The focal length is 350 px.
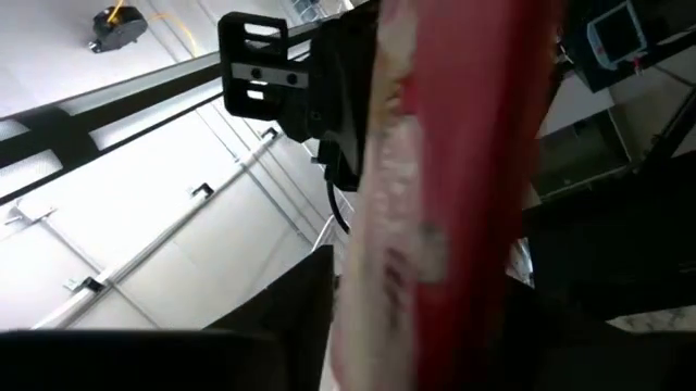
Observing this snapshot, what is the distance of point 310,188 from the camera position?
331.8 centimetres

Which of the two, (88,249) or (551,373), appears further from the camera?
(88,249)

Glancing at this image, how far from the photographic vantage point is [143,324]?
1849 mm

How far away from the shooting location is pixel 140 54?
2426mm

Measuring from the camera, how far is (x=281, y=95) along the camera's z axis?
210mm

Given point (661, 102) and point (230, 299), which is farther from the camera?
point (661, 102)

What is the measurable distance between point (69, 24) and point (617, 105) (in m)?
6.04

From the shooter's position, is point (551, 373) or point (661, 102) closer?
point (551, 373)

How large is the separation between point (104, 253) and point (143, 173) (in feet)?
1.77

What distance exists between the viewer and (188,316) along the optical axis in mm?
2036

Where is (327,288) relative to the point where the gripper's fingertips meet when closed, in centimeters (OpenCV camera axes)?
(-1.6, 0.4, -2.2)

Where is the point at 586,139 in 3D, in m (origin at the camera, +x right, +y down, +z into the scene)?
(3.156, -0.781, 4.643)

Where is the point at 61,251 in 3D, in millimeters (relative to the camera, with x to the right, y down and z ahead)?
(-1398, 259, 1690)

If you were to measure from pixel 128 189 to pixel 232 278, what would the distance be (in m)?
0.84

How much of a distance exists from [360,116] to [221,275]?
2372 millimetres

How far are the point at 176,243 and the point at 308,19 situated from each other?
2.90 m

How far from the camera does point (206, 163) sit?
251.5 centimetres

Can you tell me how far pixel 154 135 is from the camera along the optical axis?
2276 millimetres

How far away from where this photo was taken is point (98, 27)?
6.809ft

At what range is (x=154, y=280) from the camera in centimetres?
196.4

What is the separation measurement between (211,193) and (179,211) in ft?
0.86

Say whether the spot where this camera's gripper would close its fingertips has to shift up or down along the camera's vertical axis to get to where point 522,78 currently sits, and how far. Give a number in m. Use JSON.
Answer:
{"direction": "up", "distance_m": 0.038}

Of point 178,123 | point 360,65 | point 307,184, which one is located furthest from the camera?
point 307,184

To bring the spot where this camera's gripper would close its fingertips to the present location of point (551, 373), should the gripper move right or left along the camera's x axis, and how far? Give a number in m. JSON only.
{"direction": "right", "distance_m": 0.021}

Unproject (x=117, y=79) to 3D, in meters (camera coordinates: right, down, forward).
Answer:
(-1.492, -0.764, 2.247)

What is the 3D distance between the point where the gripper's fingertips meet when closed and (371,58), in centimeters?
9.6

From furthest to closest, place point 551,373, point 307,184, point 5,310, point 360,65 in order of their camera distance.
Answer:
point 307,184, point 5,310, point 360,65, point 551,373
